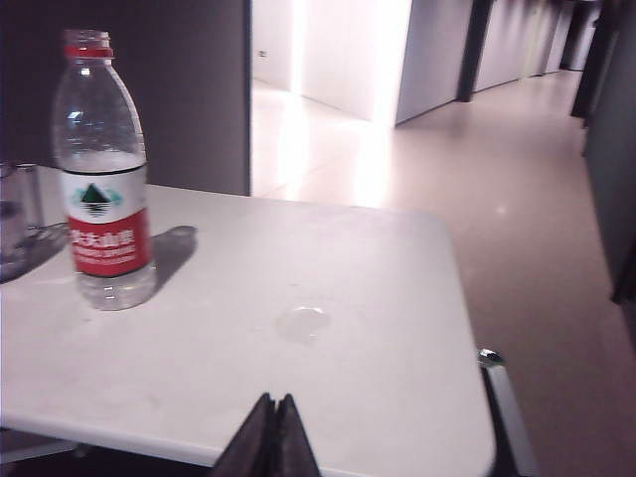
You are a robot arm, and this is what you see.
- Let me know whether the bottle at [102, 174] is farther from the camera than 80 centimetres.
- No
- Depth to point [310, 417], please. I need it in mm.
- 311 millimetres or so.
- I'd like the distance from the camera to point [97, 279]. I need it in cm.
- 38.2 centimetres.
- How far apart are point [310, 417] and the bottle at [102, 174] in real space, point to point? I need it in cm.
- Best guess: 23.9 centimetres.
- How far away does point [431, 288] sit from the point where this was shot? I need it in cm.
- 48.2 centimetres or so.
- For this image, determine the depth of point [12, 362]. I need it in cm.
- Approximately 34.1 centimetres.
